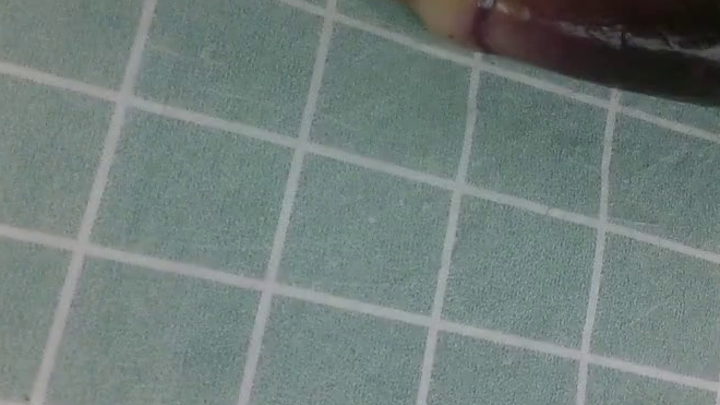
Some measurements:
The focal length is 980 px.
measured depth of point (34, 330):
25.4 centimetres.
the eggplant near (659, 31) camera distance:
27.8 centimetres.
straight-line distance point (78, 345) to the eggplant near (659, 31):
18.0 centimetres.
